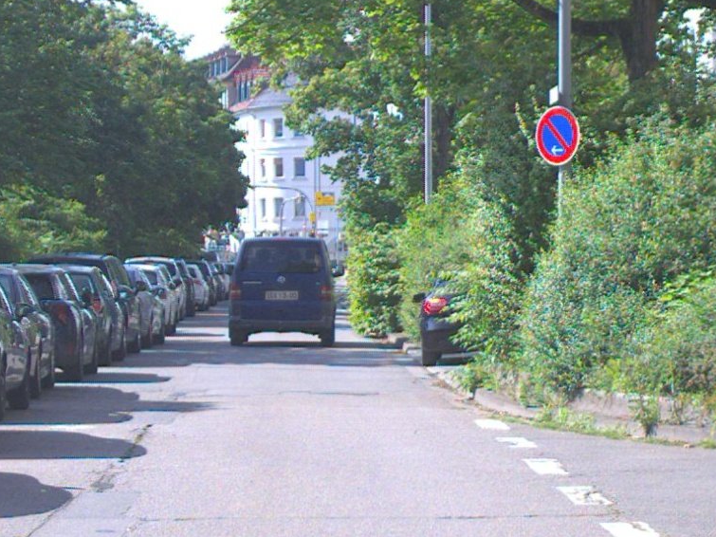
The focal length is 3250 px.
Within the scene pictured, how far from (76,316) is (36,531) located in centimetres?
1893

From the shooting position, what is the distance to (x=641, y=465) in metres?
23.5

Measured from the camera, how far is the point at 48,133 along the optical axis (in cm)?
4972

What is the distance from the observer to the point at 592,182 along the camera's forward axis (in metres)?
33.6

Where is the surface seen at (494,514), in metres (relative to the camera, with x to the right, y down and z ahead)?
(0.81, 1.45, 19.24)

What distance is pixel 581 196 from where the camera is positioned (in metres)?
34.1

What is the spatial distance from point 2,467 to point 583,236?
10.5m

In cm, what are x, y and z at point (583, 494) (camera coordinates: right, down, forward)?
(143, 142, 2052)

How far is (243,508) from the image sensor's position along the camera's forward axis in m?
19.6

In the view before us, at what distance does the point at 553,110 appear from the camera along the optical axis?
113 ft

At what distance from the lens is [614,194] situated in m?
32.6

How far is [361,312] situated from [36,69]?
729 cm

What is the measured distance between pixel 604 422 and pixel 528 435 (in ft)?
4.83

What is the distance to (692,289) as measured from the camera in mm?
30506

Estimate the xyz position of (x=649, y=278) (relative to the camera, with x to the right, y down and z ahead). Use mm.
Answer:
(2761, 93, 30865)

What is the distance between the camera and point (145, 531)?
1799 cm
